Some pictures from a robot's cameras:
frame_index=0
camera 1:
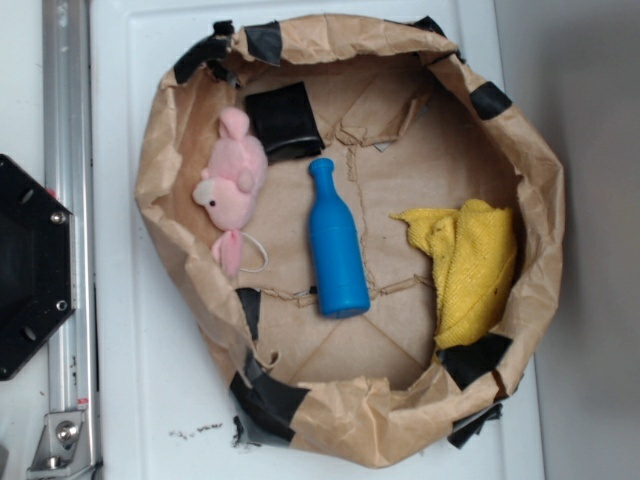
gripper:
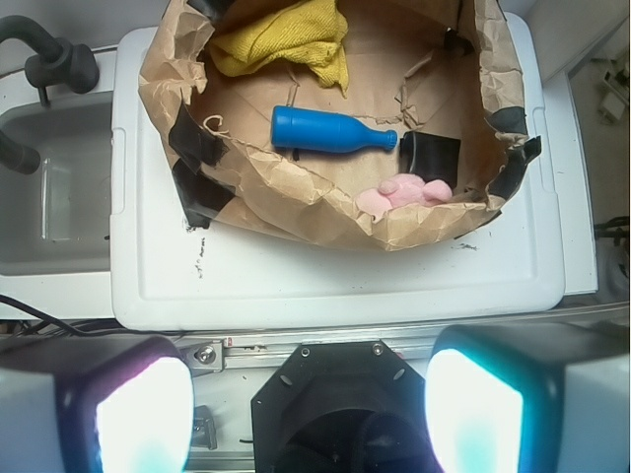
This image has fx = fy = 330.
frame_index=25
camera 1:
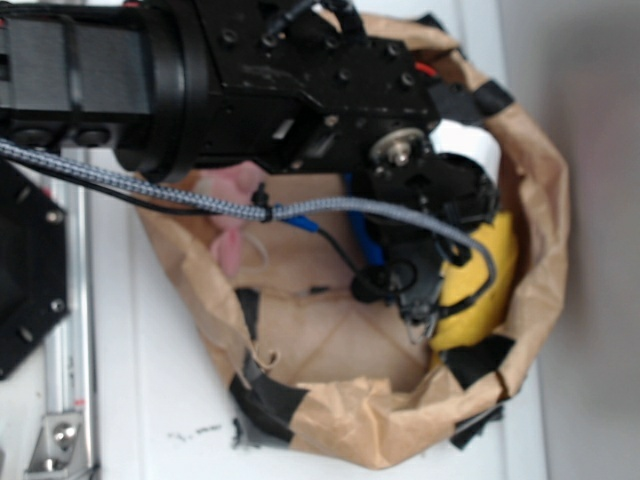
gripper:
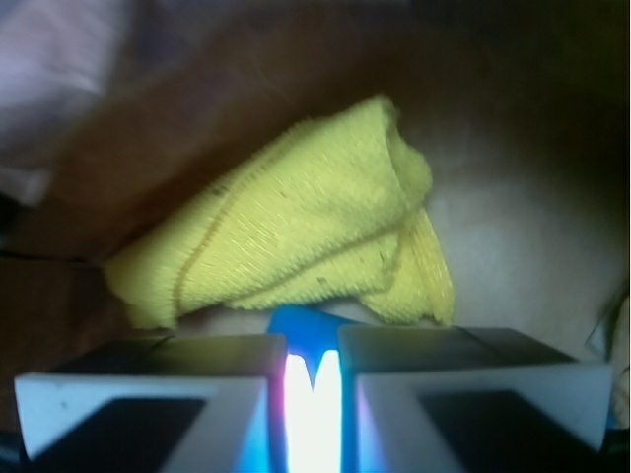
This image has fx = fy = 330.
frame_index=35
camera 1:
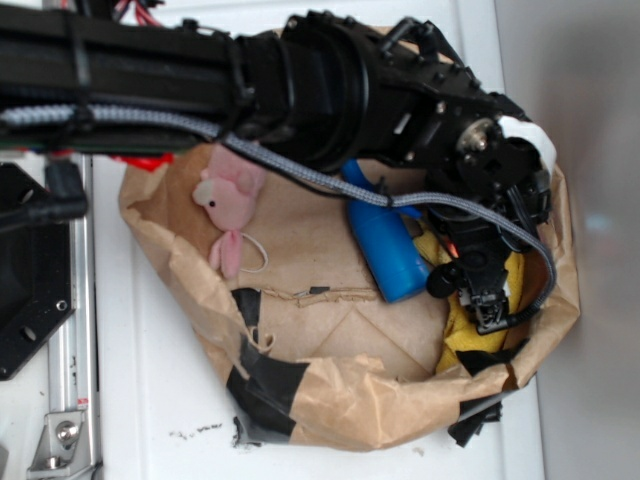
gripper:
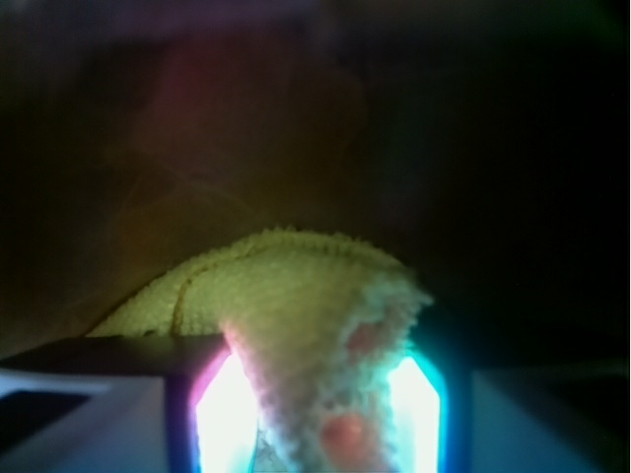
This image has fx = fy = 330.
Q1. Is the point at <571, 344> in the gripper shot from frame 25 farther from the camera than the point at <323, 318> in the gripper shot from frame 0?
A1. nope

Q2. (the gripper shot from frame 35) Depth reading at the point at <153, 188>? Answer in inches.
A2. 3.6 inches

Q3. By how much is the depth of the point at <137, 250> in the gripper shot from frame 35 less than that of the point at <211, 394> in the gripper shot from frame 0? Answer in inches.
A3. 7.7 inches

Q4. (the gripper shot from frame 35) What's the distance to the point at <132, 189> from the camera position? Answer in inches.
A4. 3.6 inches

